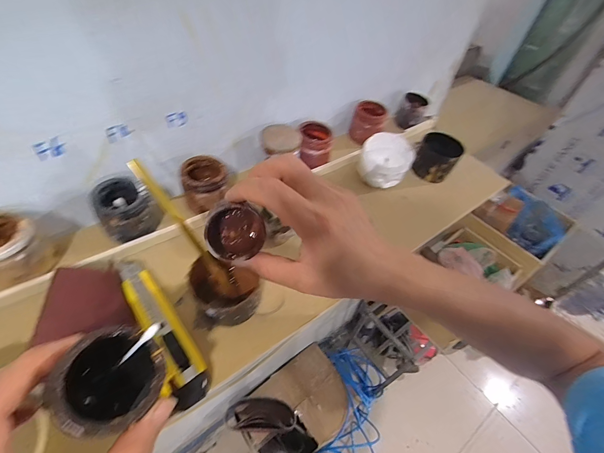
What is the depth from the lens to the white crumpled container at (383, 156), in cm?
44.7
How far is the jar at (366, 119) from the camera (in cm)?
51.4
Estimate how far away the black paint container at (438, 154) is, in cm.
48.3
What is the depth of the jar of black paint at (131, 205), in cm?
33.4
